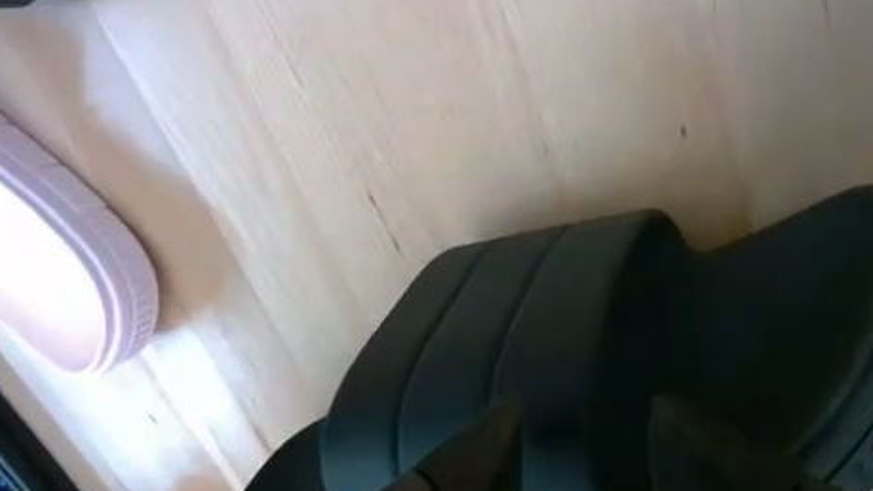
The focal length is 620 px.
The held black slide located at (733, 351) is located 3.3 cm from the end effector's fingertips.
